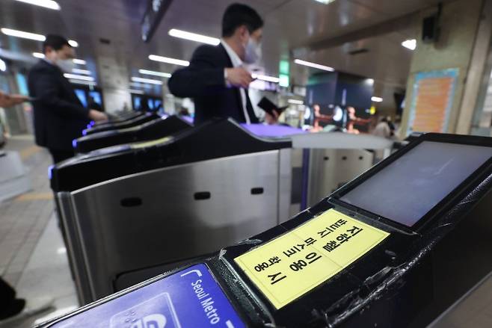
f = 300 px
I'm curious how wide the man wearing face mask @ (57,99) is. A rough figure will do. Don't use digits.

fifty-six centimetres

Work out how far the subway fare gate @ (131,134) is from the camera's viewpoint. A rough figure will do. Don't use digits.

two hundred four centimetres

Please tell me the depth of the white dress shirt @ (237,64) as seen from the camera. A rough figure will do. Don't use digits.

one hundred seventy-five centimetres

